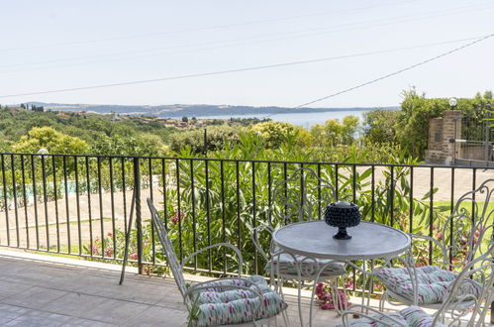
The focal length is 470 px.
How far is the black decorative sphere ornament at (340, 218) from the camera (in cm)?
204.1
